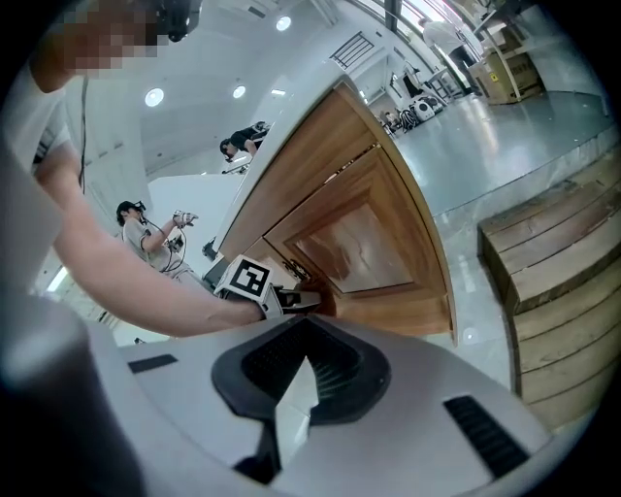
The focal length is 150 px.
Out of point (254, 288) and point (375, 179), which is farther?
point (254, 288)

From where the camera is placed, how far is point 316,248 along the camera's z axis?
0.893 ft

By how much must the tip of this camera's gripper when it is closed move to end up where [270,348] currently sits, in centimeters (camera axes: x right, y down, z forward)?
(-1.5, 0.4, -3.7)

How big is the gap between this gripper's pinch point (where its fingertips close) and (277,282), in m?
0.343

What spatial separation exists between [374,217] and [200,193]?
467.0cm

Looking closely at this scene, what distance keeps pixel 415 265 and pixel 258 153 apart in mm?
288

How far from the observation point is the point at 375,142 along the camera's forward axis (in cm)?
12.5

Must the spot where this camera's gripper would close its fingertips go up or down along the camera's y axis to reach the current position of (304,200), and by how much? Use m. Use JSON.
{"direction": "up", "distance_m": 0.120}

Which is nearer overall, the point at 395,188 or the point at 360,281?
the point at 395,188

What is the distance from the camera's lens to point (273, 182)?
0.213 metres

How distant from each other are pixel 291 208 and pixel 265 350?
0.202 meters

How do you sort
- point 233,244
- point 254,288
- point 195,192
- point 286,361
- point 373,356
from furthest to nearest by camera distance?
point 195,192
point 233,244
point 254,288
point 286,361
point 373,356

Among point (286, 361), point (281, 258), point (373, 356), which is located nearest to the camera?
point (373, 356)

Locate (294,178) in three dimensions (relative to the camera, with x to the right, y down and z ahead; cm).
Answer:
(-2.1, -9.4, 19.4)

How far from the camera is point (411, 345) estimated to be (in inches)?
2.28

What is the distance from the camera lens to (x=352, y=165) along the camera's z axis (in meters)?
0.152

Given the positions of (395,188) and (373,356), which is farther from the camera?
(395,188)

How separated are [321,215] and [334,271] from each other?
0.129 m

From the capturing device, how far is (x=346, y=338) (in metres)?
0.072

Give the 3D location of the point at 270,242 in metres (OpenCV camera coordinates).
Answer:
(-0.086, -0.006, 0.313)

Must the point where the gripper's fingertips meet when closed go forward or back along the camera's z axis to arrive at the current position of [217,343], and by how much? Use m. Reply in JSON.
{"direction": "back", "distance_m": 0.046}

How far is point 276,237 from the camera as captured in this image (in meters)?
0.295

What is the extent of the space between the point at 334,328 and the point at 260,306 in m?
0.163

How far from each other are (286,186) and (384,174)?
0.135 metres

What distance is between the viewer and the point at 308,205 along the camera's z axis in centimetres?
21.5

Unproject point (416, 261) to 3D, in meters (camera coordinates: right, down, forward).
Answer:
(0.160, 0.025, 0.191)

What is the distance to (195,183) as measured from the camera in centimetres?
337.3
